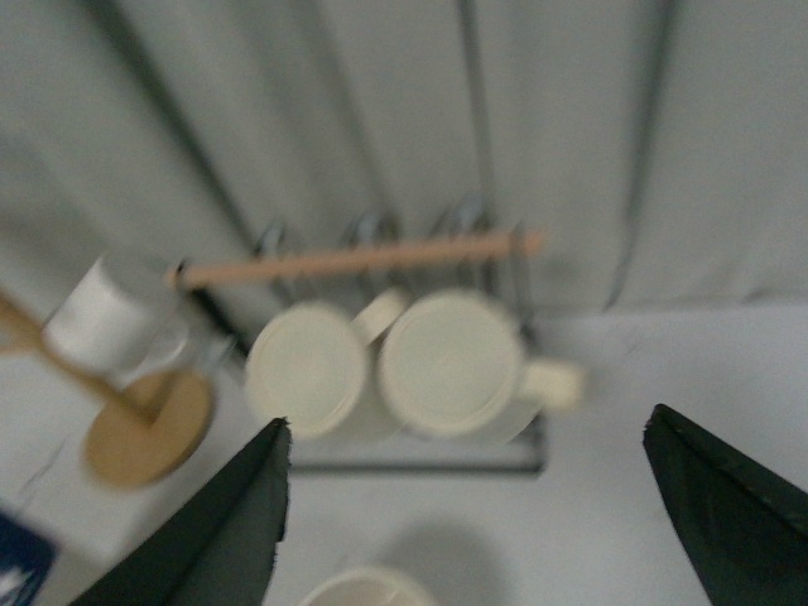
Are the fingers to the left of the white mug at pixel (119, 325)? Yes or no?
=> No.
Would a person carrying the cup over to the white mug have to move it toward the right or the left side of the photo?
=> Left.
